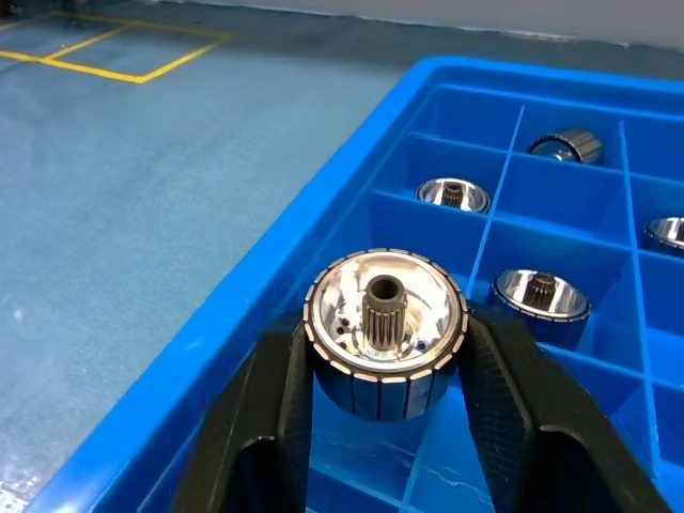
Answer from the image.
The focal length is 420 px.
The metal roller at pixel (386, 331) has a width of 3.4 centimeters.
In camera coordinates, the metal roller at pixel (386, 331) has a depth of 8.9 centimeters.
